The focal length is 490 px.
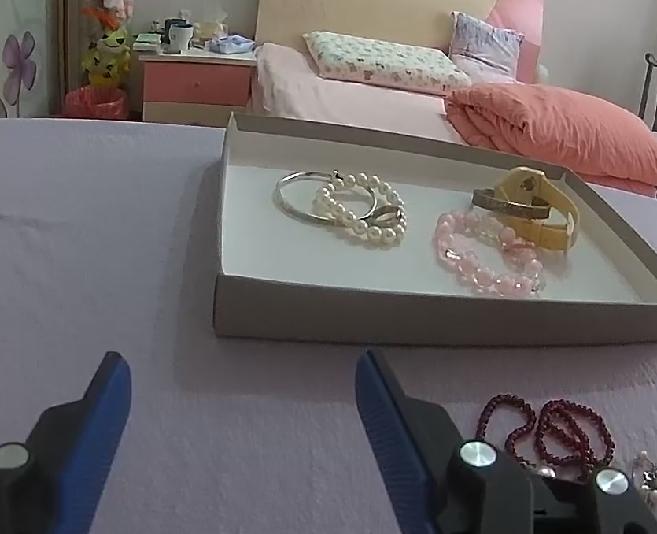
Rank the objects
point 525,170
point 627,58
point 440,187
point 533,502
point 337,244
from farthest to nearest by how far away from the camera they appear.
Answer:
point 627,58 → point 440,187 → point 525,170 → point 337,244 → point 533,502

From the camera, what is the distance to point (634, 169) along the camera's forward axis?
1.250 metres

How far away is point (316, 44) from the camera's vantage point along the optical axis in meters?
1.819

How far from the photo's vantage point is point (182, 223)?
0.922 ft

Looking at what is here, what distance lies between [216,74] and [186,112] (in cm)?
20.1

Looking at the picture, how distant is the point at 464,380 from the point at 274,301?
0.100 m

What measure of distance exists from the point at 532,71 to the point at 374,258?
8.083 feet

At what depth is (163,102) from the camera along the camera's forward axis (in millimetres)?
1777

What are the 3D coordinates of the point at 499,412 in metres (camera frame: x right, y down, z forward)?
(0.082, 0.068, 0.211)

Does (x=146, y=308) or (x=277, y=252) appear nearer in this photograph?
(x=146, y=308)

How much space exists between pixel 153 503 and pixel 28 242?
17.1 cm

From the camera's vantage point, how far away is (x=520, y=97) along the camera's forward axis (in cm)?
128.4

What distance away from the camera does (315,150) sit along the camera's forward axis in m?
0.374

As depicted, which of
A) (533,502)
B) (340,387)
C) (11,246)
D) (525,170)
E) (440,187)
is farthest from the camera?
(440,187)

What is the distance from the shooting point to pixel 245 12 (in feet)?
6.374

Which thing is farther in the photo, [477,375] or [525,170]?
[525,170]

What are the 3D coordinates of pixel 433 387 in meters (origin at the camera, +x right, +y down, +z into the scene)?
(0.050, 0.055, 0.217)

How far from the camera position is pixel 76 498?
67 millimetres

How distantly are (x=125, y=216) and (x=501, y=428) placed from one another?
9.41 inches

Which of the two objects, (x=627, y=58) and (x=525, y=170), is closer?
(x=525, y=170)

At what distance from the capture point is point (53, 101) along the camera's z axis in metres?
1.784

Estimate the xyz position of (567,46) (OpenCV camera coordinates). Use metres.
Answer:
(1.439, -1.223, 2.344)

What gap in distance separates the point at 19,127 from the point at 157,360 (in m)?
0.300
